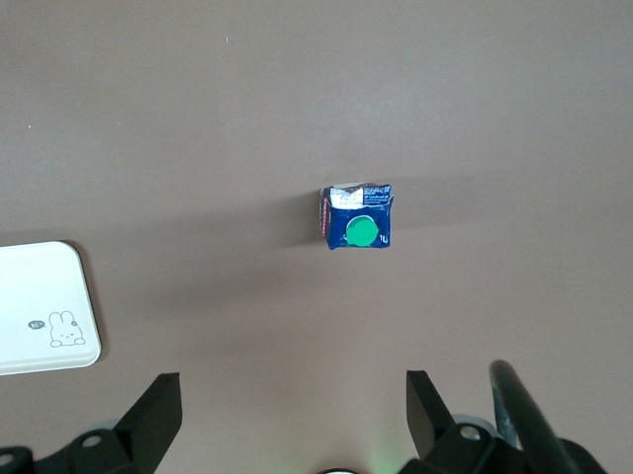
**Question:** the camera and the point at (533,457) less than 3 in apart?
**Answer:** no

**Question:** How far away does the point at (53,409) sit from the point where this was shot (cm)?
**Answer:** It's 67.8 cm away.

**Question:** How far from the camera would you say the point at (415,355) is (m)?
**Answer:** I'd say 0.651 m.

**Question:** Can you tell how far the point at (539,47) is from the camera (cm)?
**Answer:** Around 54.5 cm.

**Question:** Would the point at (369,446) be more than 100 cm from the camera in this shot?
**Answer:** no

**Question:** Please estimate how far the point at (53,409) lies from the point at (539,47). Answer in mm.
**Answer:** About 990 mm apart.

